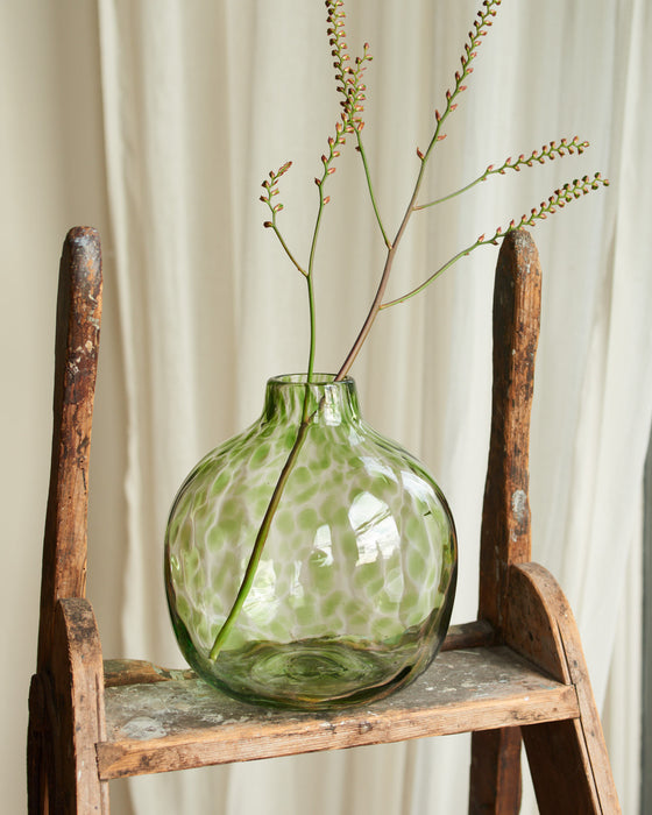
Operator: What's the real length of the wooden shelf plank, longest dimension?
Options: 0.511 m | 0.760 m | 0.231 m | 0.343 m
Robot: 0.343 m
Operator: narrower than 0.53 m, the wooden ladder?
Options: Yes | No
Robot: Yes
Operator: How wide should I open the fingers to get around the green spotted glass vase at column 312, row 557?
Options: 0.142 m | 0.207 m
Robot: 0.207 m
Operator: Report the longest visible dimension of the vase neck.
Options: 0.068 m | 0.267 m | 0.134 m | 0.530 m
Robot: 0.068 m
Operator: I need the actual distance from the vase neck at column 317, row 397 to the wooden ladder at column 447, row 697, not the on-screen one.
Options: 0.062 m | 0.153 m | 0.097 m | 0.241 m
Robot: 0.241 m
